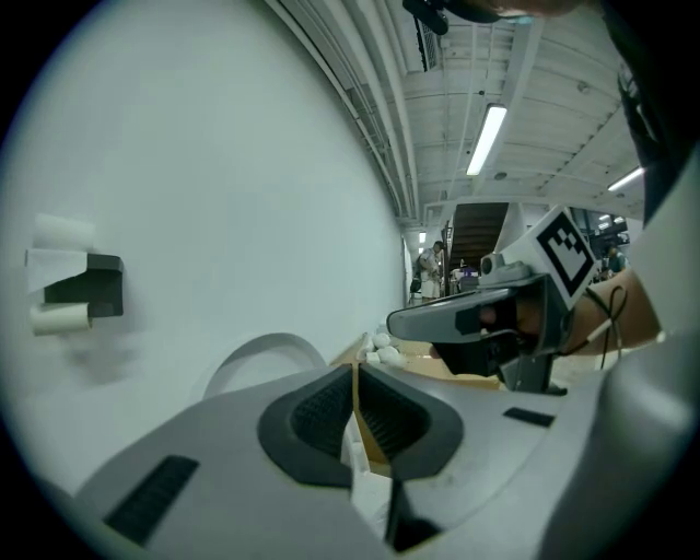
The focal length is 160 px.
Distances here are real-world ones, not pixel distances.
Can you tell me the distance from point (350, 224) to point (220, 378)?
43.28 inches

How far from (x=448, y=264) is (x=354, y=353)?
4569mm

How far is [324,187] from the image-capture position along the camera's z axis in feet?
2.663

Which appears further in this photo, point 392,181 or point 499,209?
point 499,209

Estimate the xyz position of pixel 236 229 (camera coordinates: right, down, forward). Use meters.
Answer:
(-0.318, -0.140, 0.386)

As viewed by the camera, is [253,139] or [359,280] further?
[359,280]

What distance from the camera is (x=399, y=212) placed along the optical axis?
331.4 centimetres

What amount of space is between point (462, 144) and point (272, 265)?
2.368m

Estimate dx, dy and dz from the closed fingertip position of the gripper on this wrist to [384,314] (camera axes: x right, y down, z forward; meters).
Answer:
(0.381, 0.376, 1.913)

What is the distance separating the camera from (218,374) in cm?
17.3

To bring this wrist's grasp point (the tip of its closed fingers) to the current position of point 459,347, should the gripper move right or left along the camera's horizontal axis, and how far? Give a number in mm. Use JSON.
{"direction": "right", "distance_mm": 76}

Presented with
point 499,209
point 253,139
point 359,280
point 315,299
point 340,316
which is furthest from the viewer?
point 499,209

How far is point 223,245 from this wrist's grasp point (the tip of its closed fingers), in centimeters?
44.0

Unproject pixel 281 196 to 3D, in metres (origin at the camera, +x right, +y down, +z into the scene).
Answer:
(-0.262, -0.307, 0.538)

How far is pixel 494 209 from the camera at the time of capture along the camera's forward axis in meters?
2.824

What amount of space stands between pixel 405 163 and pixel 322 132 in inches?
61.17

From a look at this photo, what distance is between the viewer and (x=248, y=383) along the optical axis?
22.1cm

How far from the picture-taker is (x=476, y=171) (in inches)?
66.74

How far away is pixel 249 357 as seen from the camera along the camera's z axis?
9.34 inches

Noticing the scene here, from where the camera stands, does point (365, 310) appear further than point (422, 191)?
No

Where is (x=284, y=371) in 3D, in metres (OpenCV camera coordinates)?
(-0.141, 0.188, 0.302)

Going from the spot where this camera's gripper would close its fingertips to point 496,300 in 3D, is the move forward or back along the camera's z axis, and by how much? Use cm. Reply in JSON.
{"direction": "back", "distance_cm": 1.9}

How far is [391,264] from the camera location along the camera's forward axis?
254.8 cm

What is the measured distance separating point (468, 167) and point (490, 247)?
294.5cm

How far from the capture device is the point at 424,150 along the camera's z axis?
1.869m

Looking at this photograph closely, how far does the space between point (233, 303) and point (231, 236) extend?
177 millimetres

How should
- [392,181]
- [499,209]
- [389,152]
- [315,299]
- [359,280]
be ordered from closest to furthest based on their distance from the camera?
[315,299], [359,280], [389,152], [392,181], [499,209]
